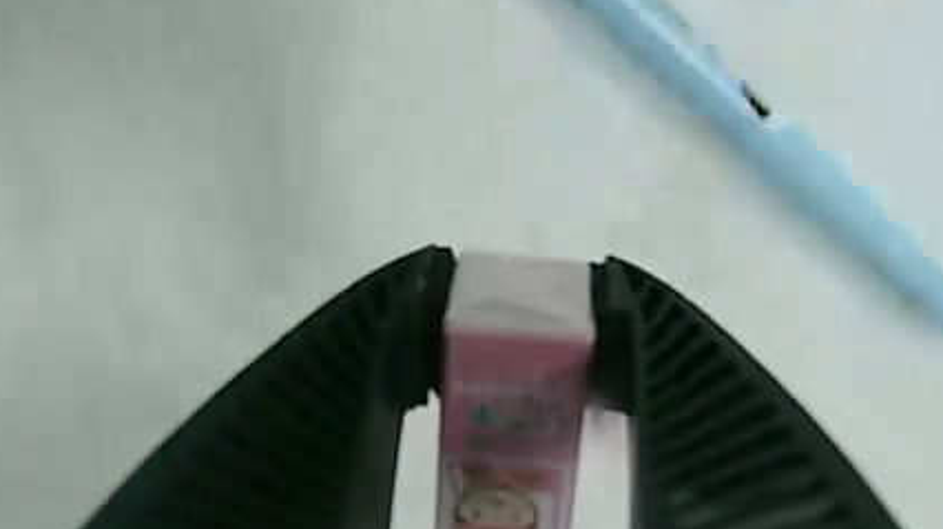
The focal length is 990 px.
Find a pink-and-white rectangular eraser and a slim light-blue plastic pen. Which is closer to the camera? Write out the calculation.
Pink-and-white rectangular eraser: pixel (514, 461), depth ≈ 12.5 cm
Slim light-blue plastic pen: pixel (722, 94), depth ≈ 22.4 cm
Compare the depths: 12.5 < 22.4
Closer: pink-and-white rectangular eraser
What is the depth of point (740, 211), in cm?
22.5
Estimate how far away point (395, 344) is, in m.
0.114
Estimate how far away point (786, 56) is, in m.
0.227
